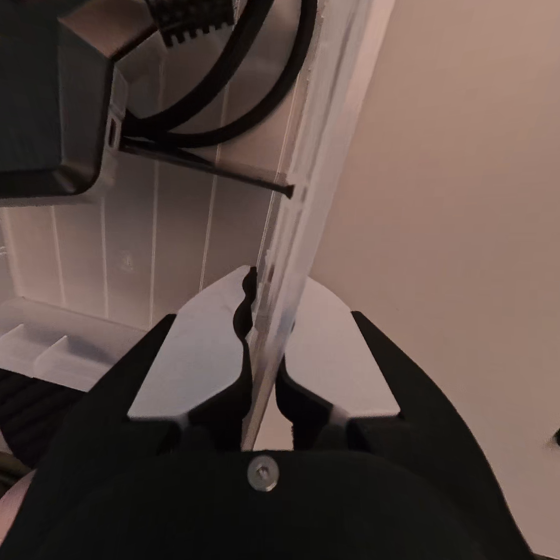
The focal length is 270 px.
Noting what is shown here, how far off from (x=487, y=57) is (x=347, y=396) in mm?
159

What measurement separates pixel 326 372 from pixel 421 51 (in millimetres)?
148

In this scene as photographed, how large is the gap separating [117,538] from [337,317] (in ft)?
0.248

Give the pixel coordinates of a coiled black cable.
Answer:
[288, 80]

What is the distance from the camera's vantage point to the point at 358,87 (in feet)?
0.185

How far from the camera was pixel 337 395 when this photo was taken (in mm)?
68

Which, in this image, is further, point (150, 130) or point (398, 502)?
point (150, 130)

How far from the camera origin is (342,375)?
7.4 centimetres

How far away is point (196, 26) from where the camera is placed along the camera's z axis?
75 millimetres

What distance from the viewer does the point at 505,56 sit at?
12.6 centimetres

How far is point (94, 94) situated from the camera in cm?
6.4

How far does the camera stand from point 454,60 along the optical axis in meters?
0.128

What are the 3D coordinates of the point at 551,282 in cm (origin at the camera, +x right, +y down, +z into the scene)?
(15.5, 0.2, 16.3)

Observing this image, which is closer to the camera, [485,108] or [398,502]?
[398,502]

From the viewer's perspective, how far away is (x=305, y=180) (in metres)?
0.069

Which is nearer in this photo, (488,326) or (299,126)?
(299,126)

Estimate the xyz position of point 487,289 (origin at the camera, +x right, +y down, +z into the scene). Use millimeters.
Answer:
(123, 6, 167)

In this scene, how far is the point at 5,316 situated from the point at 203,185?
172 millimetres
